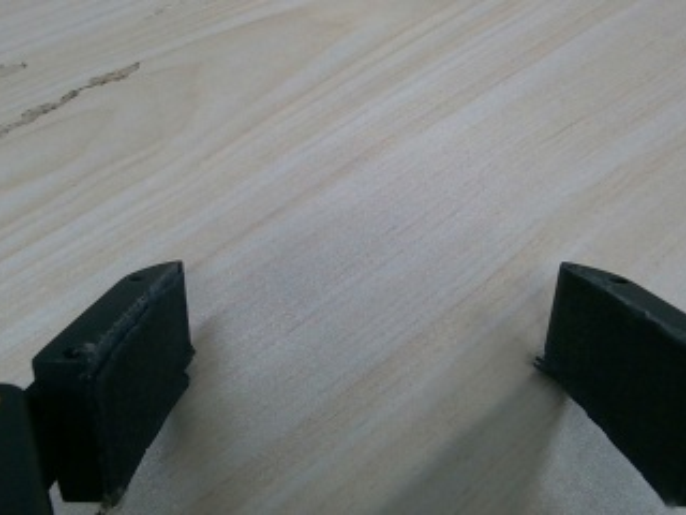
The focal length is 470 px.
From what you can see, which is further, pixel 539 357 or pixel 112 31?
pixel 112 31

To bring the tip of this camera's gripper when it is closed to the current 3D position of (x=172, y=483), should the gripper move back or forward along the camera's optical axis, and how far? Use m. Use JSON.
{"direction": "back", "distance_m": 0.018}

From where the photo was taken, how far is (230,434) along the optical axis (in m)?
0.10

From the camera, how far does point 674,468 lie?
68 millimetres

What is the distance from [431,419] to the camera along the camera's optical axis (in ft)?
0.34

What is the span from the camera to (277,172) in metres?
0.13

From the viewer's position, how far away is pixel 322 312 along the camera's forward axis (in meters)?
0.11

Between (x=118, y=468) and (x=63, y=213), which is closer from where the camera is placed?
(x=118, y=468)

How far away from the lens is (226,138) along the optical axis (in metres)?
0.14

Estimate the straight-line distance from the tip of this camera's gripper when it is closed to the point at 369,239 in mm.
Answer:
16

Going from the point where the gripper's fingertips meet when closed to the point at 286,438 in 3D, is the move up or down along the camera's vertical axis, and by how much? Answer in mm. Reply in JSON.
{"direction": "down", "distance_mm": 32}

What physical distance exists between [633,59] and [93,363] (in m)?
0.18

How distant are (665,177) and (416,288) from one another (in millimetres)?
82

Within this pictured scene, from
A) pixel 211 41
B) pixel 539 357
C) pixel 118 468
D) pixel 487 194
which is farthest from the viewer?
pixel 211 41

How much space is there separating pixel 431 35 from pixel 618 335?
0.12 metres

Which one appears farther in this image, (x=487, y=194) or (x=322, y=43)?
(x=322, y=43)

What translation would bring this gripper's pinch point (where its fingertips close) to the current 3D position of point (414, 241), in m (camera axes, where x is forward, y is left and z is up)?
(0.010, -0.013, 0.012)

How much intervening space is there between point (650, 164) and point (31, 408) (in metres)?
0.16

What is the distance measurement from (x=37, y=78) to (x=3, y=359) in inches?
3.63

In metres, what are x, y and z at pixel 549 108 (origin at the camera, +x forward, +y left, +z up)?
(0.146, -0.064, 0.046)

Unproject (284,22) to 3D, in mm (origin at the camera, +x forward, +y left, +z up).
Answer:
(161, 21, 82)

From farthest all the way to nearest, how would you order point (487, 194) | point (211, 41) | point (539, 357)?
point (211, 41)
point (487, 194)
point (539, 357)

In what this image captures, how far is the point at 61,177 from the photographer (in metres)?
0.13

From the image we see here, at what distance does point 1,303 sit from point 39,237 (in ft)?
0.06

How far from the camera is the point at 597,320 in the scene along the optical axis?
0.266ft

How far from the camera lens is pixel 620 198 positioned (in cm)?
13.2

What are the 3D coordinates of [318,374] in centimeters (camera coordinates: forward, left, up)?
(10.7, 0.6, -2.7)
